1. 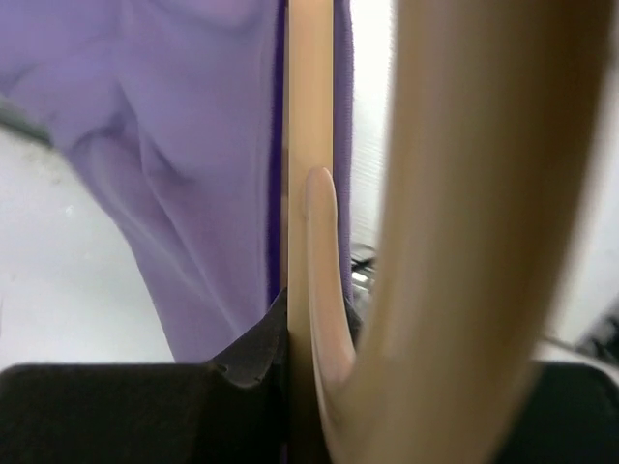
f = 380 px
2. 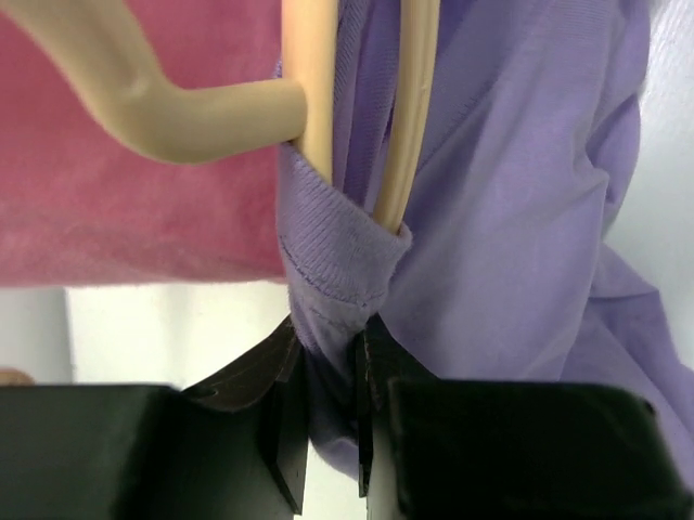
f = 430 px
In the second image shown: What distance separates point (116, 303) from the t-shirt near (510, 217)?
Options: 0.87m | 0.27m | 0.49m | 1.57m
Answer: 0.49m
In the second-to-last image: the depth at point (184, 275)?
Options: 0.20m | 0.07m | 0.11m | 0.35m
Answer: 0.35m
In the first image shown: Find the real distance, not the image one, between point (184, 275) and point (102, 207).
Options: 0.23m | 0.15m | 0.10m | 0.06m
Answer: 0.10m
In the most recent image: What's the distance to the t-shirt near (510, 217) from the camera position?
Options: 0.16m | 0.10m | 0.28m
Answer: 0.16m
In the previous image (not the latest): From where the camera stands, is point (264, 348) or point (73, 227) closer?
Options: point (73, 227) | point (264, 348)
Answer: point (264, 348)
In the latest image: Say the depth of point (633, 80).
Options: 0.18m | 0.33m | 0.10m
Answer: 0.18m
